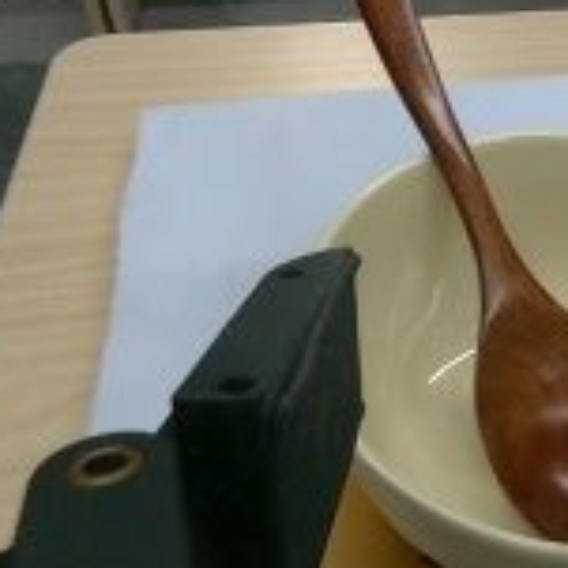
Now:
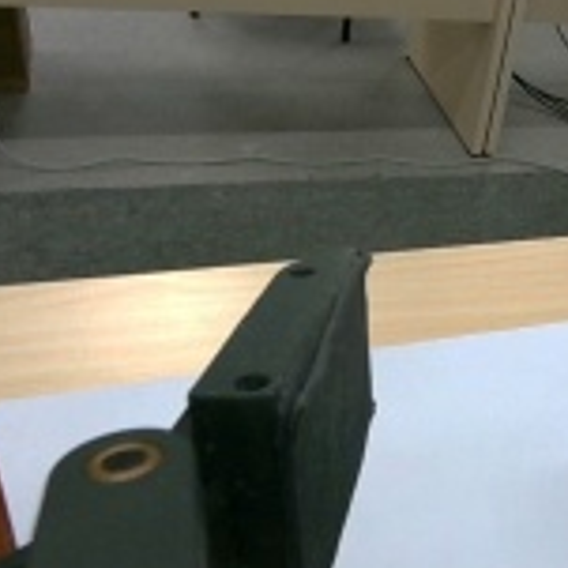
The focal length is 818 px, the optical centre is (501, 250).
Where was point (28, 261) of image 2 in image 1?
hidden
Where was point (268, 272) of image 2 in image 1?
[553, 17]
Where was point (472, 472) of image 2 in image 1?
out of view
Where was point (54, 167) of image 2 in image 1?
hidden
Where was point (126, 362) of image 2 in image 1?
hidden
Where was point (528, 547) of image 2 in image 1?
out of view
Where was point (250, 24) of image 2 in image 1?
out of view
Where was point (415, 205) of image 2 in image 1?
out of view
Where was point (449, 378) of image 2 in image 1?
out of view
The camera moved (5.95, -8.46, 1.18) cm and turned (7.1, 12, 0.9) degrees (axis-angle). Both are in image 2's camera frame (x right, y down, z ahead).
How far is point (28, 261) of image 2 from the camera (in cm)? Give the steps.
Match in image 1: hidden, so can't triangulate
Depth ≈ 135.3 cm
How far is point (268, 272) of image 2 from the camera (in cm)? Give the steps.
Match in image 1: (553, 17)
Lens distortion: small
Corrected for the turn = (553, 17) rotated by (-7.1, -12, -0.9) degrees = (379, 123)
Shift in y = 123 − 272 = -149 px
Pixels from centre = 123 − 250 = -127 px
Depth = (focal length × move down − pixels from centre × move ahead) / shift = (818 × (-8.46) − (-127) × 1.18) / (-149) = (-6920.28 − (-149.86)) / (-149) = -6770.42 / (-149) = 45.4 cm
